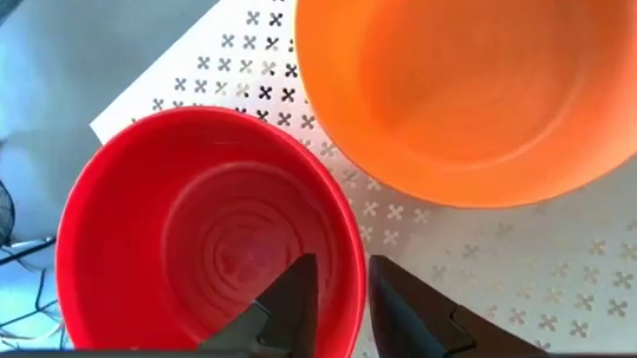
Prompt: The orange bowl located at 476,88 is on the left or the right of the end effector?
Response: From what I can see, right.

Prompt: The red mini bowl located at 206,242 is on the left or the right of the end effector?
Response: From what I can see, left.

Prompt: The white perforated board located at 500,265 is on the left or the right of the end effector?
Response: From what I can see, right.

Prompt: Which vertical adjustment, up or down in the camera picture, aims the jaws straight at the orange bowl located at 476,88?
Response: Move the hand up.

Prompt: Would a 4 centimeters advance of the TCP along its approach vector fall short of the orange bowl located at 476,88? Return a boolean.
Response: true

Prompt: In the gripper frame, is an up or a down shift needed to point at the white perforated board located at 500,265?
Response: The gripper should go down.

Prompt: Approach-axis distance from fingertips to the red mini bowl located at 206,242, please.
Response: Approx. 4 centimeters.

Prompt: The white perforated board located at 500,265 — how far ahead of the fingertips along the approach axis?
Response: Roughly 4 centimeters ahead of the tips.

